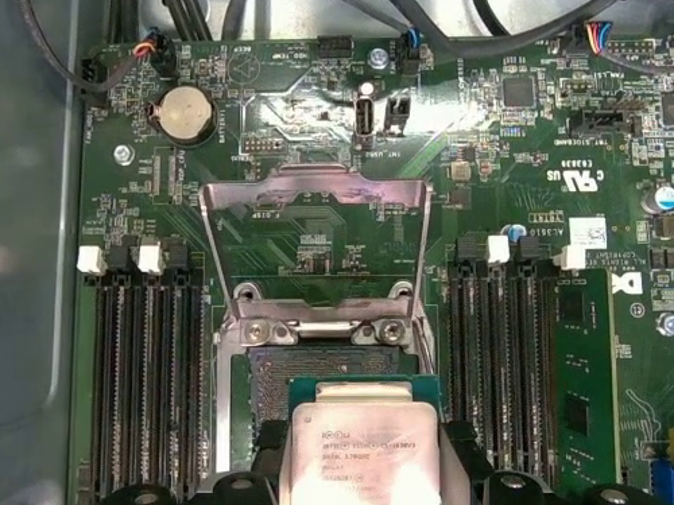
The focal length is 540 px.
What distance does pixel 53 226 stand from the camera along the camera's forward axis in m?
0.183

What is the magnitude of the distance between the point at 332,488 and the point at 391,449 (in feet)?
0.059

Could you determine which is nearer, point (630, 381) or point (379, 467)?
point (379, 467)

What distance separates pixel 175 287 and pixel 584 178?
15.1 centimetres

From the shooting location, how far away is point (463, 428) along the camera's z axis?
139 mm

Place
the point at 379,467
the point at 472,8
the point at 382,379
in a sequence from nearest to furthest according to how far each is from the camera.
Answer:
the point at 379,467 < the point at 382,379 < the point at 472,8

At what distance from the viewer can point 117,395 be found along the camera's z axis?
18.7 cm

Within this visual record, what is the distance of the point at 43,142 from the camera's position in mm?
176

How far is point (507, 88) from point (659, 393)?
0.120 meters

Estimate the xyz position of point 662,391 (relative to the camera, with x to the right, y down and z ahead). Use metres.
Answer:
(0.113, 0.048, 0.186)

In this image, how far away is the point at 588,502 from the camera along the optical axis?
10.3 centimetres

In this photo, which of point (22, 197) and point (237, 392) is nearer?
point (22, 197)

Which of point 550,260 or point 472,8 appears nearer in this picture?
point 550,260

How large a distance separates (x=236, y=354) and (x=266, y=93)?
96 millimetres

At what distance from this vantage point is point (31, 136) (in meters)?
0.169

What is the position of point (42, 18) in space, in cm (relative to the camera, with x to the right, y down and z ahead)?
(-9.9, -7.8, 17.4)

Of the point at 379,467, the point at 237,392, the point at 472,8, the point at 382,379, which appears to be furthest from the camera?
the point at 472,8

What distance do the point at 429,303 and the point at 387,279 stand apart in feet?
0.055

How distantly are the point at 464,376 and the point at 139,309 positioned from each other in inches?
4.55

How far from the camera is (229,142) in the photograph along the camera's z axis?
0.196m

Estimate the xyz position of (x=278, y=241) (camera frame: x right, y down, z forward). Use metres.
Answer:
(-0.021, -0.004, 0.192)

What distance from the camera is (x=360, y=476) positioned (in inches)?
5.38

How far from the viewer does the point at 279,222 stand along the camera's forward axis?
19.3 cm
